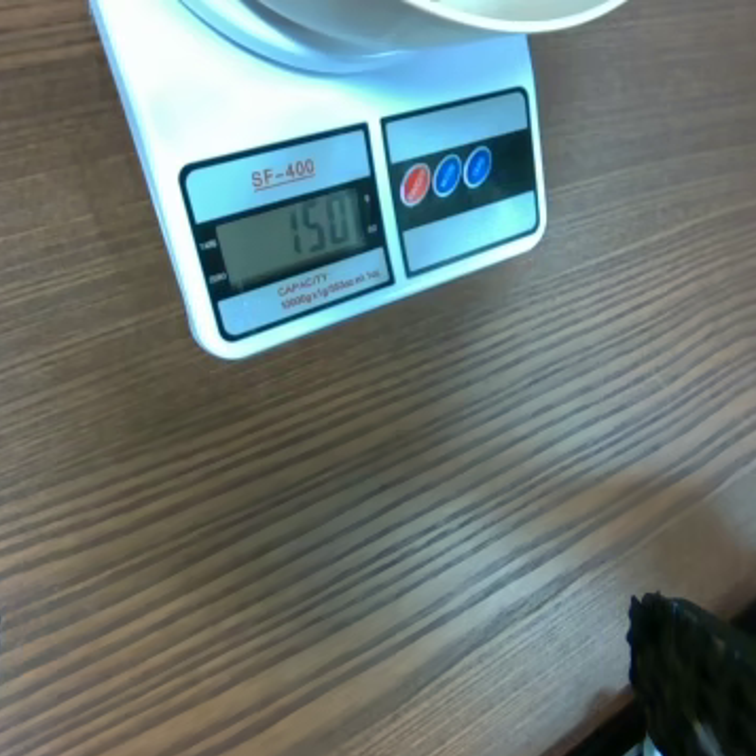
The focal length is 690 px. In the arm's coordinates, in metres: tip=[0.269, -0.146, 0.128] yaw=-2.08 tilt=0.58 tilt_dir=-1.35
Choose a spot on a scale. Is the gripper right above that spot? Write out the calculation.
Scale: pixel (344, 172)
Going straight down, the gripper lands at: (134, 453)
Error right in the image ≈ 0.064 m
Error up in the image ≈ 0.092 m
Image right, in the arm's axes = (cos(yaw), sin(yaw)) = (cos(-2.08), sin(-2.08)) = (-0.487, -0.873)
Image up, in the arm's axes = (-sin(yaw), cos(yaw)) = (0.873, -0.487)
Move = error right × image right + error up × image up = 0.064 × (-0.487, -0.873) + 0.092 × (0.873, -0.487) = (0.049, -0.101) m
New position = tip + move = (0.269, -0.146) + (0.049, -0.101) = (0.318, -0.247) m
Length of the move = √(0.049² + (-0.101)²) = 0.112 m
Lined up (within 0.02 m)? 0.112 ≥ 0.02, so no
